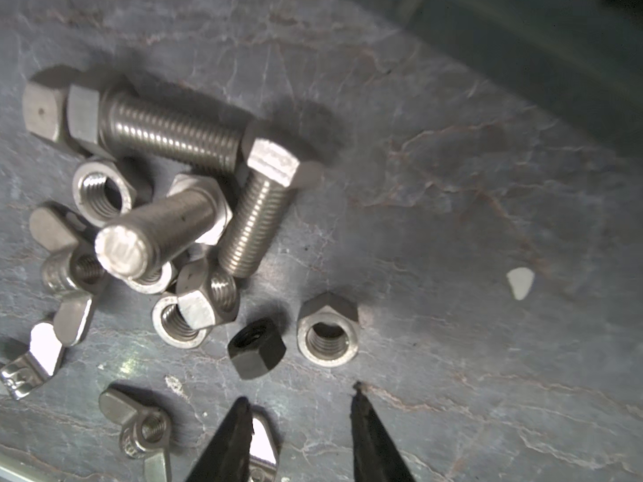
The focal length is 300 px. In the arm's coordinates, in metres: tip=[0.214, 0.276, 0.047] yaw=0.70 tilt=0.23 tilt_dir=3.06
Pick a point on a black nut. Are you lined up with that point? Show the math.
Black nut: pixel (257, 348)
Spot straight below the gripper: (306, 359)
Error right in the image: about -0.018 m
Error up in the image: about 0.008 m
Image right, in the arm's axes = (cos(yaw), sin(yaw)) = (cos(0.70), sin(0.70)) = (0.765, 0.644)
Image up, in the arm's axes = (-sin(yaw), cos(yaw)) = (-0.644, 0.765)
Move = error right * image right + error up * image up = -0.018 * (0.765, 0.644) + 0.008 * (-0.644, 0.765) = (-0.019, -0.005) m
Target = tip + move = (0.214, 0.276) + (-0.019, -0.005) = (0.195, 0.271) m
Distance to move = sqrt((-0.019)^2 + (-0.005)^2) = 0.01965 m
Lined up (within 0.02 m)? 0.01965 < 0.02, so yes
